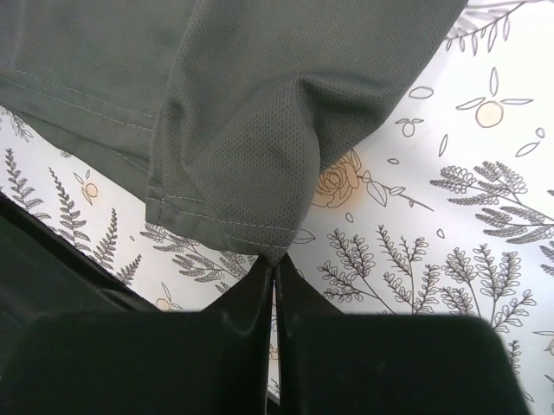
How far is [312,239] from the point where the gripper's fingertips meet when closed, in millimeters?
19

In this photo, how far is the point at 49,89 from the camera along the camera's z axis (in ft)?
0.538

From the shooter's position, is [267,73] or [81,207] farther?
[81,207]

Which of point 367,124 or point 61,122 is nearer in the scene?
point 367,124

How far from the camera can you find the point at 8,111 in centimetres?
18.1

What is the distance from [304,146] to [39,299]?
0.202 metres

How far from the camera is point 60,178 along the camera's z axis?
0.602 ft

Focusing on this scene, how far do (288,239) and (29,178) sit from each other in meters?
0.158

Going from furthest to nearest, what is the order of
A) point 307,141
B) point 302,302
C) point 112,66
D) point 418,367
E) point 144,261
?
point 144,261, point 112,66, point 307,141, point 302,302, point 418,367

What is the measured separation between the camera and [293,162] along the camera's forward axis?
0.390 feet

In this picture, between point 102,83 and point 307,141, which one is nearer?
point 307,141

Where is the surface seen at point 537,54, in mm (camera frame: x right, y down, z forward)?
(90, -54, 116)

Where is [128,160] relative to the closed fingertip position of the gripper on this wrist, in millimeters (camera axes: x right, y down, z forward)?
(-70, -44, 13)

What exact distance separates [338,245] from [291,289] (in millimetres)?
61

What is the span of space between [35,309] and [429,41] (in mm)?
262

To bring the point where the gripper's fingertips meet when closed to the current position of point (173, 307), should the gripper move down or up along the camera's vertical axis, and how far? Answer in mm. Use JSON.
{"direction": "down", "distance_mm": 34}

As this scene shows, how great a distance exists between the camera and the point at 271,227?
12.8 cm

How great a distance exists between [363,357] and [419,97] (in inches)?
4.81

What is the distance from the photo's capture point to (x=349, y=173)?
0.469 feet

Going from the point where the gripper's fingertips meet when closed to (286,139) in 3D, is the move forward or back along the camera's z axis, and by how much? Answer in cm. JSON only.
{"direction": "back", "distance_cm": 3.2}

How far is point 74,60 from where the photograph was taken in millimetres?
158

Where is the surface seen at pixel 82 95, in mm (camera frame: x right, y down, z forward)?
(-93, -55, 161)

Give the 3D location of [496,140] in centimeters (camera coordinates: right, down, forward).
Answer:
(8.2, -2.6, 12.5)

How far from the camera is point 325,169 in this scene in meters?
0.139

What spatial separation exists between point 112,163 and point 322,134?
0.106 m

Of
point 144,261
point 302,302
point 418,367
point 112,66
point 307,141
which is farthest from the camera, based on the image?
point 144,261

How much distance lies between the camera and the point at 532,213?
12.9 cm
